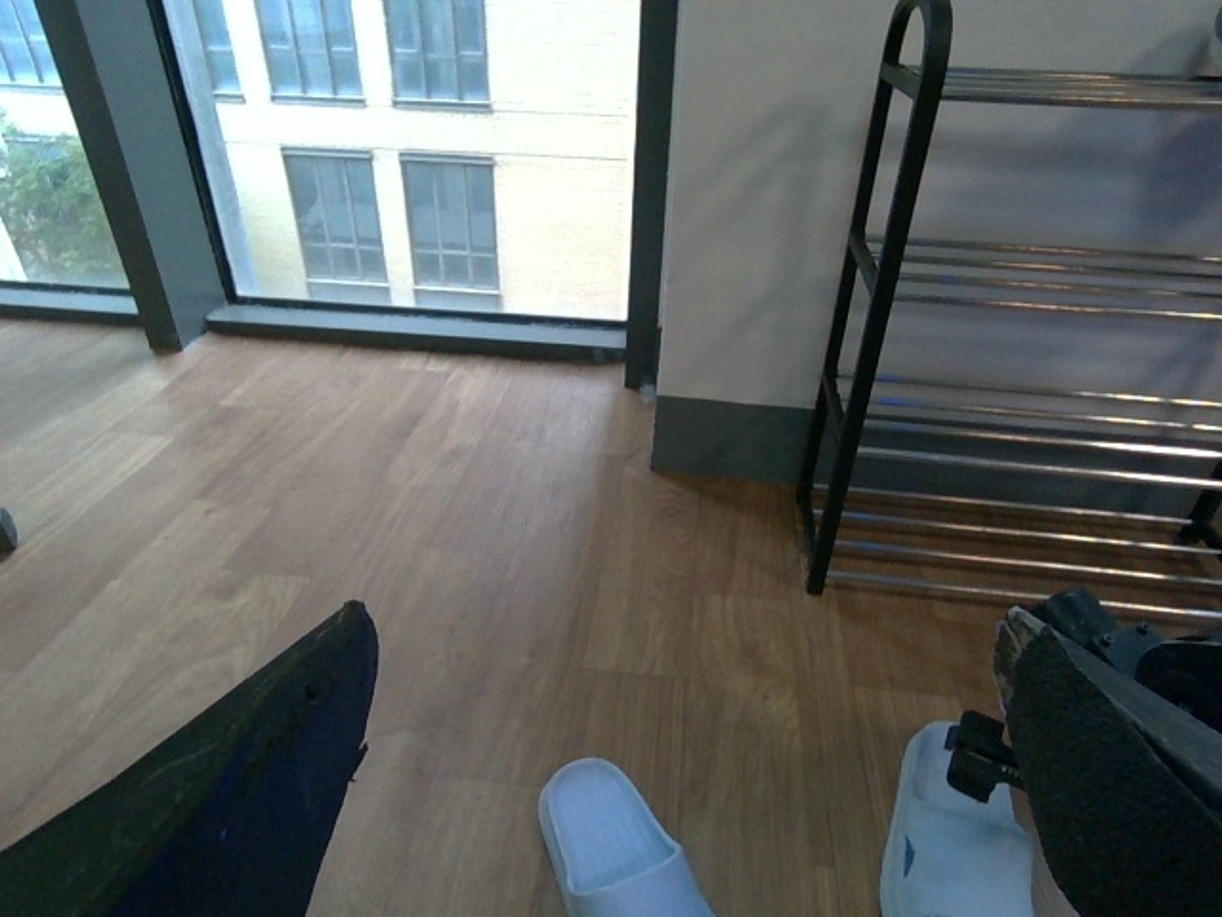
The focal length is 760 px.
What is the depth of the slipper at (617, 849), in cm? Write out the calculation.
Physical span ~ 8.6 cm
Edge pixels: (558, 878), (662, 829)
Span in pixels = sqrt((662 - 558)**2 + (878 - 829)**2) = 115 px
Depth = focal length * physical span / span in pixels = 760 * 8.6 / 115 = 56.8 cm
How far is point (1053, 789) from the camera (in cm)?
8.5
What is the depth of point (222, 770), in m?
0.068
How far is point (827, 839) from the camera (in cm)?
61.1
